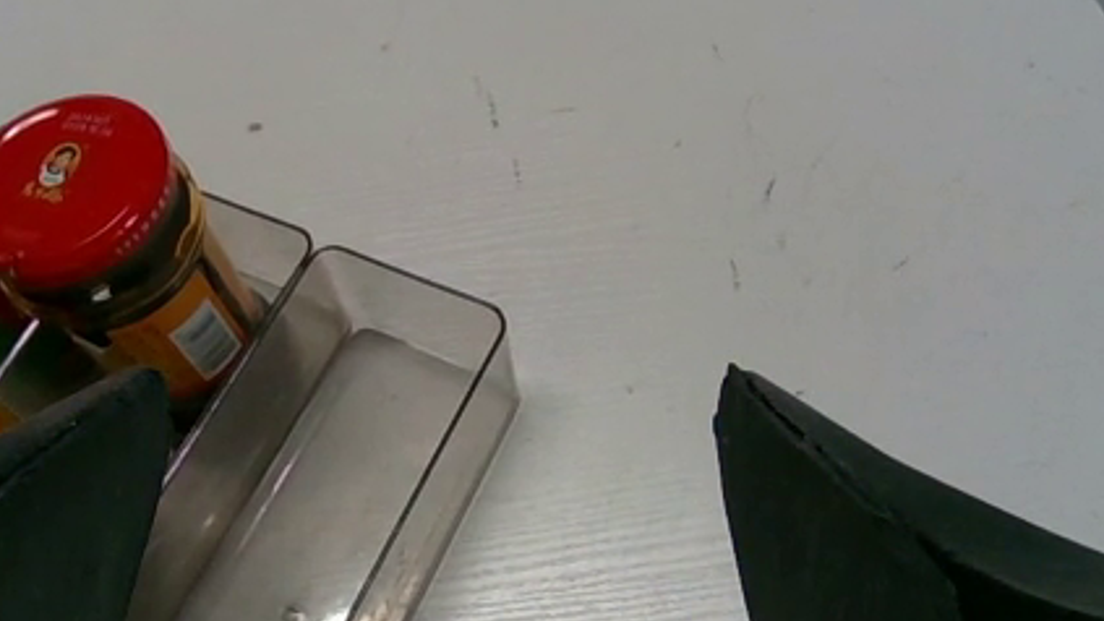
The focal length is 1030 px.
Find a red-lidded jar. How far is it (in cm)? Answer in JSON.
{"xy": [79, 212], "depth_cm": 28.7}
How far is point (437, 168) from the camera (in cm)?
45.2
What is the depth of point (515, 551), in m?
0.36
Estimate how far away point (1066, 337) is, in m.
0.38
